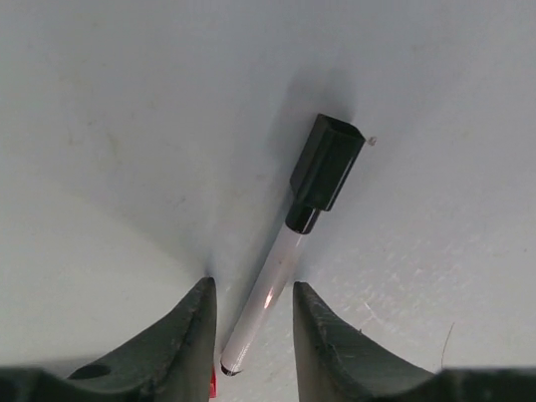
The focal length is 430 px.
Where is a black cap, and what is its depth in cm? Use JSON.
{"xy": [336, 139], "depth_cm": 11.1}
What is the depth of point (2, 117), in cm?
11.1
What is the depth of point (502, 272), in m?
0.159
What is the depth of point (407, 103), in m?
0.119
